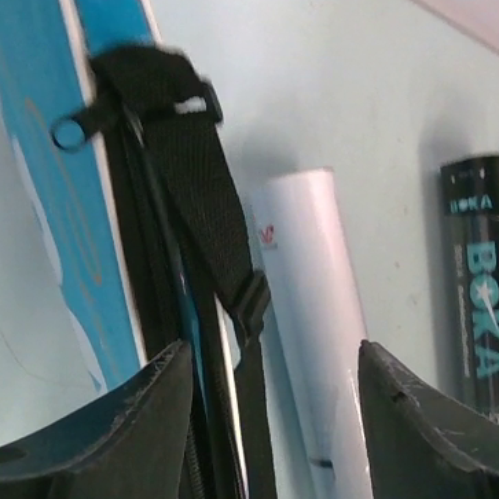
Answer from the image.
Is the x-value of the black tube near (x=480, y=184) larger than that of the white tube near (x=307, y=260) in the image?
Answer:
yes
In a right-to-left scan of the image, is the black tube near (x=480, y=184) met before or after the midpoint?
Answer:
before
